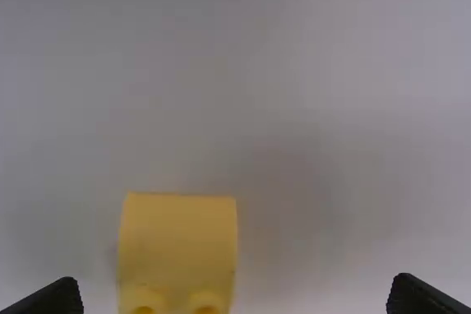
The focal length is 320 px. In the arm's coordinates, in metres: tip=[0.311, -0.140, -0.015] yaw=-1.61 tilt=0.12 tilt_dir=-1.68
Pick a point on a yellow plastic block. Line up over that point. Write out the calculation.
Yellow plastic block: pixel (177, 240)
Going straight down, the gripper lands at: (236, 293)
Gap right in the image ≈ -0.016 m
Gap up in the image ≈ 0.021 m
Image right, in the arm's axes = (cos(yaw), sin(yaw)) = (cos(-1.61), sin(-1.61)) = (-0.039, -0.999)
Image up, in the arm's axes = (-sin(yaw), cos(yaw)) = (0.999, -0.039)
Move = gap right × image right + gap up × image up = -0.016 × (-0.039, -0.999) + 0.021 × (0.999, -0.039) = (0.022, 0.015) m
New position = tip + move = (0.311, -0.140) + (0.022, 0.015) = (0.333, -0.125) m
Length of the move = √(0.022² + 0.015²) = 0.027 m
Lined up before the move (within 0.02 m)? 0.027 ≥ 0.02, so no
